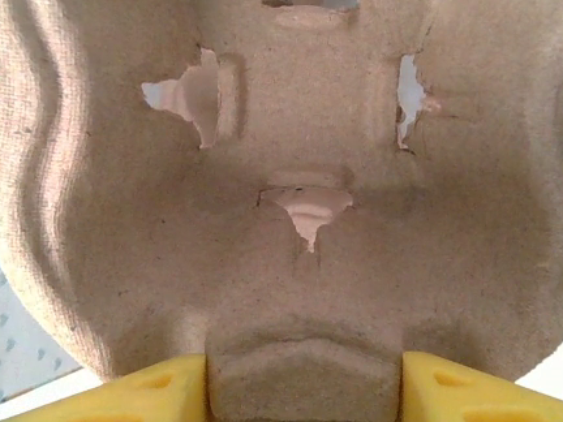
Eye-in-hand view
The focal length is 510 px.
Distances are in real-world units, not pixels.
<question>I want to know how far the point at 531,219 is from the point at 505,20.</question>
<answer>3.5 cm</answer>
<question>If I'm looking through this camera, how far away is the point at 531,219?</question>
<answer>8.6 cm</answer>
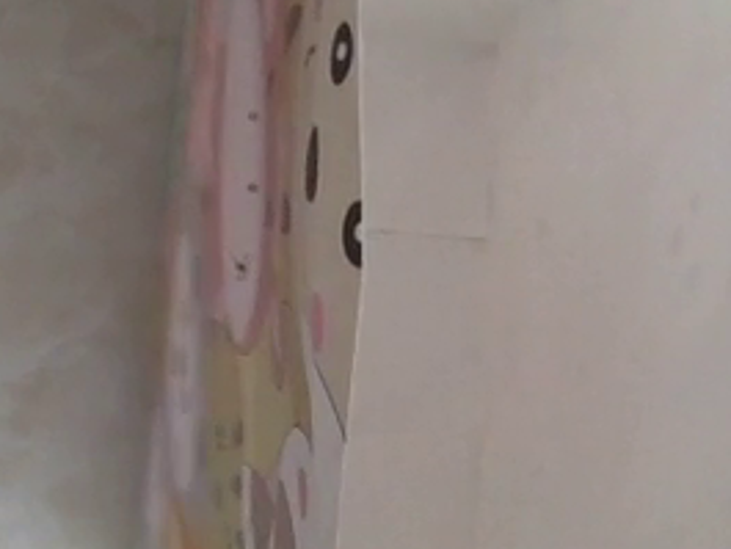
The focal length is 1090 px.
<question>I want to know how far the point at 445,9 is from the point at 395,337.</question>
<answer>10.8 cm</answer>
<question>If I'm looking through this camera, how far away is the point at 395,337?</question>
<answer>36.5 cm</answer>
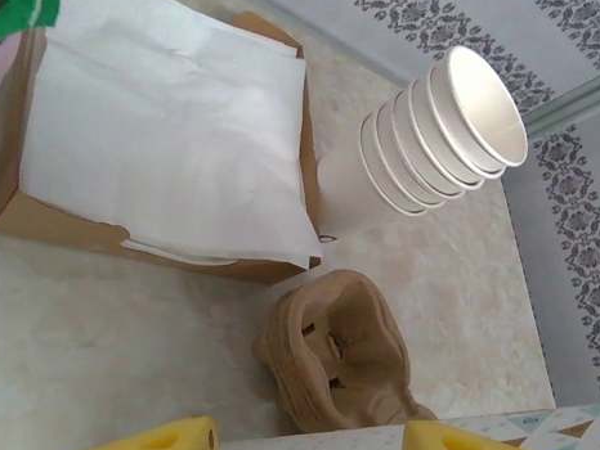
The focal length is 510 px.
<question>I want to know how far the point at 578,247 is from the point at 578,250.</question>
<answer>0.4 cm</answer>
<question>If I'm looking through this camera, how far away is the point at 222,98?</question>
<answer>38.1 cm</answer>
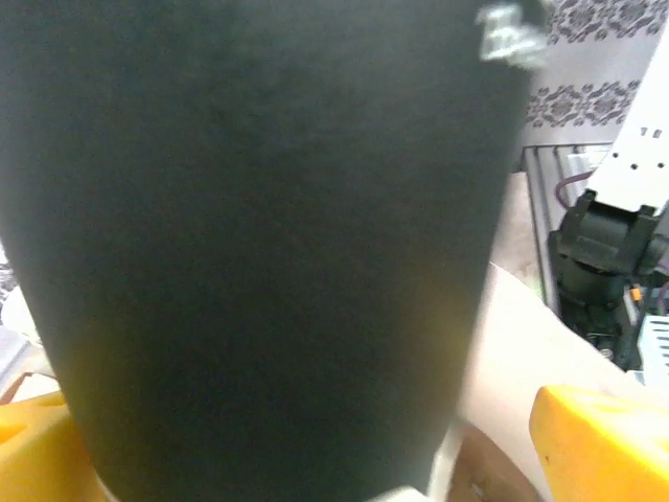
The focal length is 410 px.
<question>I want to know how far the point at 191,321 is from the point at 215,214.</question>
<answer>1.6 cm</answer>
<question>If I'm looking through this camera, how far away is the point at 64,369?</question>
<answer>6.3 cm</answer>
